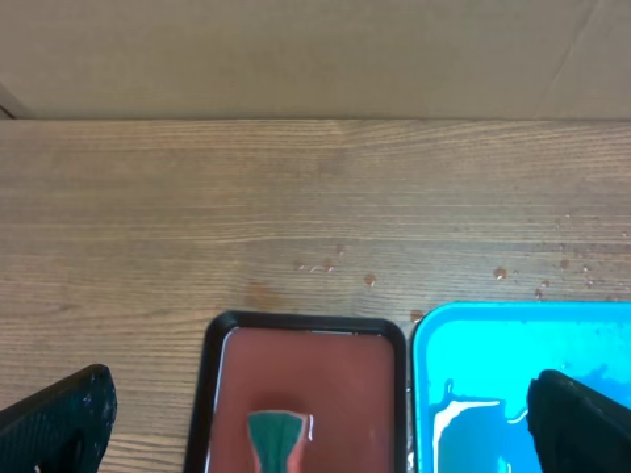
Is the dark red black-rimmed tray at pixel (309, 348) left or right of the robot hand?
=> The answer is left.
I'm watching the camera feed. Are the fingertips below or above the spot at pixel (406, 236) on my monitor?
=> The fingertips appear below the spot at pixel (406, 236) in the picture.
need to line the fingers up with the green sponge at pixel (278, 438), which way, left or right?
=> Left for the green sponge at pixel (278, 438).
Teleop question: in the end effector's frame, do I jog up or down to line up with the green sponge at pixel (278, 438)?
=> The gripper should go down.
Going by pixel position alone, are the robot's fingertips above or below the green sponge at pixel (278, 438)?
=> The robot's fingertips appear above the green sponge at pixel (278, 438) in the picture.
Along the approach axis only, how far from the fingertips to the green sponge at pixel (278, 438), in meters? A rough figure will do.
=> 0.19 meters in the pointing direction.
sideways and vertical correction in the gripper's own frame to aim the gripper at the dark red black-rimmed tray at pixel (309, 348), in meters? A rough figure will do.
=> Go 0.01 meters left and 0.21 meters down.
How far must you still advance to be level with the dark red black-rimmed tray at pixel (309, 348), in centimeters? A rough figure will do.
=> Looks like 26 centimeters.
